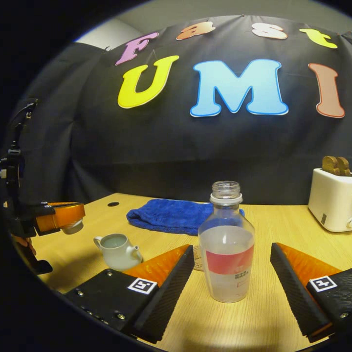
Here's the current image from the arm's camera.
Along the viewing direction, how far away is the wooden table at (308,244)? around 9 inches
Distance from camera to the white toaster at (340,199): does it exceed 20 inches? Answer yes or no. no
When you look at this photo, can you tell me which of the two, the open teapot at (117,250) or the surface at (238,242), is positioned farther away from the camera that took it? the open teapot at (117,250)
